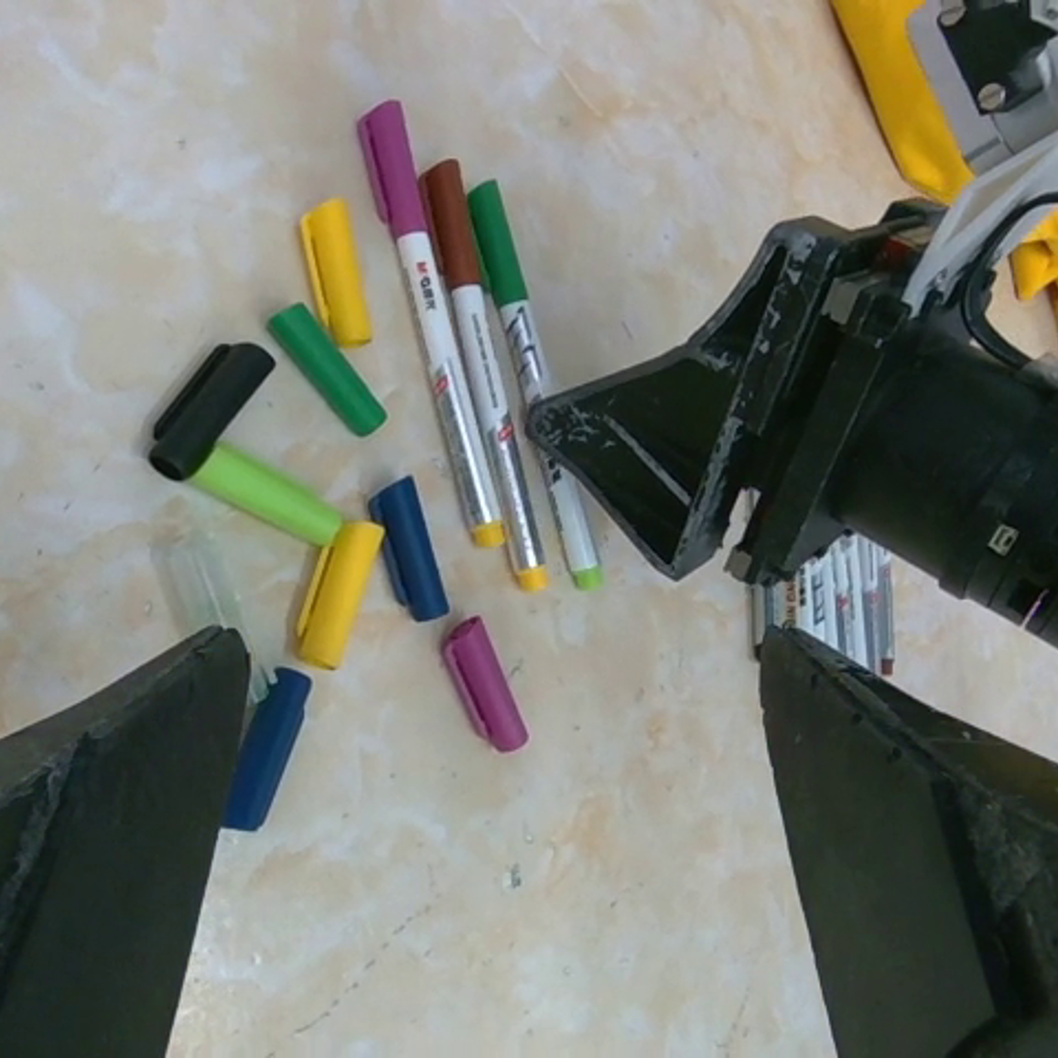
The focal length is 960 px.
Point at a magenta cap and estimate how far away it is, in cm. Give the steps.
Position in the image: (468, 651)
Edges: (457, 626), (510, 749)
Apparent size = sqrt((510 - 457)**2 + (749 - 626)**2) = 134 px
Physical size ~ 4.2 cm
Depth = focal length * physical size / apparent size = 960 * 4.2 / 134 = 30.1 cm
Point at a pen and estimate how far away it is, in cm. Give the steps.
Position in the image: (384, 122)
Edges: (376, 108), (485, 544)
Apparent size = sqrt((485 - 376)**2 + (544 - 108)**2) = 449 px
Physical size ~ 13.7 cm
Depth = focal length * physical size / apparent size = 960 * 13.7 / 449 = 29.3 cm
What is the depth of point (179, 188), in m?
0.251
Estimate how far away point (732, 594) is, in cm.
39.3
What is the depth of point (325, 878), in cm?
25.1
